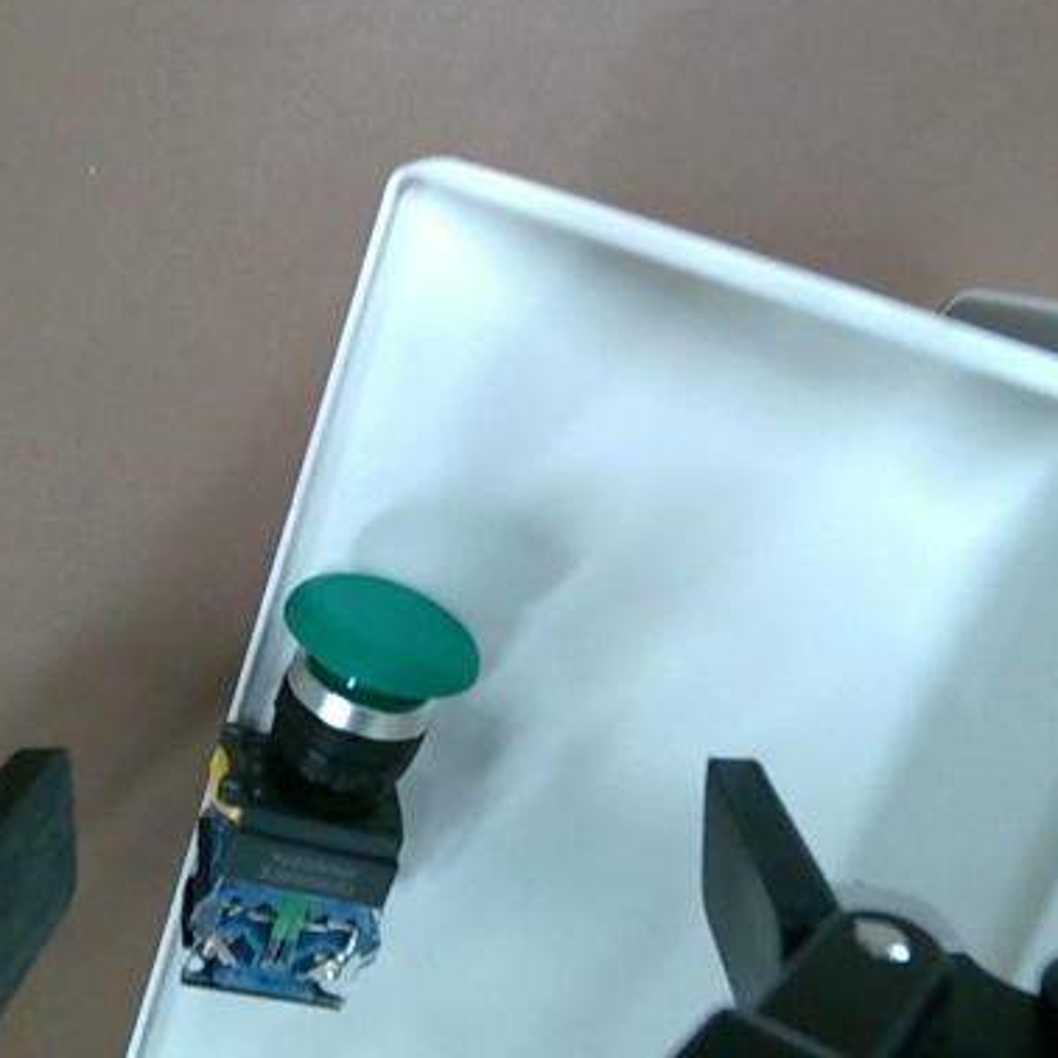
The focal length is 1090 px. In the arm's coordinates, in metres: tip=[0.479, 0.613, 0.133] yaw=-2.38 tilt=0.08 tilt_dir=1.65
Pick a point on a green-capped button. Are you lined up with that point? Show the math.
Green-capped button: at (379, 636)
Where the gripper would land: (417, 681)
Error right in the picture ≈ -0.007 m
Error up in the picture ≈ 0.005 m
Picture right, in the arm's axes = (cos(yaw), sin(yaw)) = (cos(-2.38), sin(-2.38)) = (-0.724, -0.690)
Picture up, in the arm's axes = (-sin(yaw), cos(yaw)) = (0.690, -0.724)
Move = error right × picture right + error up × picture up = -0.007 × (-0.724, -0.690) + 0.005 × (0.690, -0.724) = (0.009, 0.001) m
Target = tip + move = (0.479, 0.613) + (0.009, 0.001) = (0.488, 0.614) m
Length of the move = √(0.009² + 0.001²) = 0.009 m
Lined up (within 0.02 m)? 0.009 < 0.02, so yes
